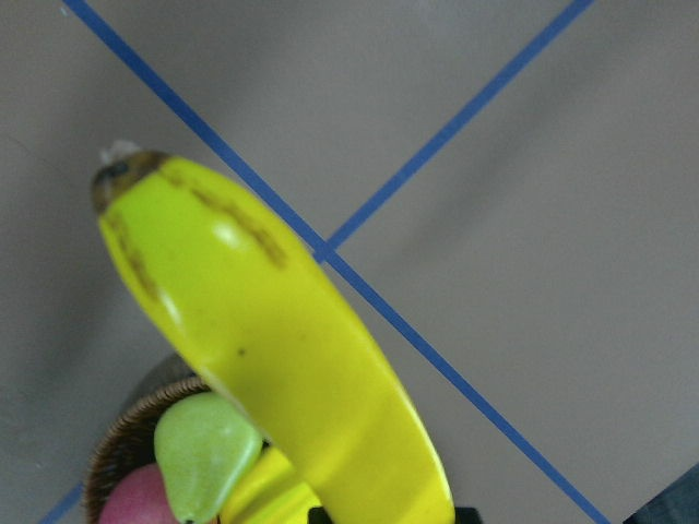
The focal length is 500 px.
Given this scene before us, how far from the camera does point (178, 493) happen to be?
13.21 inches

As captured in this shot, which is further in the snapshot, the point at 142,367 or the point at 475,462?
the point at 475,462

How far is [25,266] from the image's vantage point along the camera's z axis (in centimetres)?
36.3

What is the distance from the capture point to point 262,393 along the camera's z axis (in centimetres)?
11.9

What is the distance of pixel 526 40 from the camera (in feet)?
1.173

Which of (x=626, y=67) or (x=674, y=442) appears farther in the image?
(x=674, y=442)

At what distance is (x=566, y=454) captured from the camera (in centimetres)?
46.8

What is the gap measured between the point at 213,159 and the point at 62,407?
23.2 cm

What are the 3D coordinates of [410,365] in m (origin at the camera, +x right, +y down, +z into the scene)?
(0.051, 0.088, 0.422)

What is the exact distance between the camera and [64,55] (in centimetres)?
32.7

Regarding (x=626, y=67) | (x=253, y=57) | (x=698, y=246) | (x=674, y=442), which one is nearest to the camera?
(x=253, y=57)

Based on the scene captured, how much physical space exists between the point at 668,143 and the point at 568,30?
0.123 metres

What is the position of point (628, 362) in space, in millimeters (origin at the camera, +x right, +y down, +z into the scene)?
(248, 91, 447)

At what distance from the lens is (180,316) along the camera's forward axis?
114 millimetres

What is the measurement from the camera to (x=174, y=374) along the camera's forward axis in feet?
1.310

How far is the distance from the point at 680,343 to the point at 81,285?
502 millimetres

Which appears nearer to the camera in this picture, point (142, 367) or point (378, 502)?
point (378, 502)

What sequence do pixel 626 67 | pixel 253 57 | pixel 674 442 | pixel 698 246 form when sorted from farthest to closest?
pixel 674 442, pixel 698 246, pixel 626 67, pixel 253 57

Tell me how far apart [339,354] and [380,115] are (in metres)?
0.269

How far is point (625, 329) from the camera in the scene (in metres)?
0.436

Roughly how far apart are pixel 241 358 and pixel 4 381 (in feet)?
1.204

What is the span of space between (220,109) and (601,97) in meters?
0.279

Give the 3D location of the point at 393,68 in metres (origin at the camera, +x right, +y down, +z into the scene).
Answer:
(0.031, -0.135, 0.353)
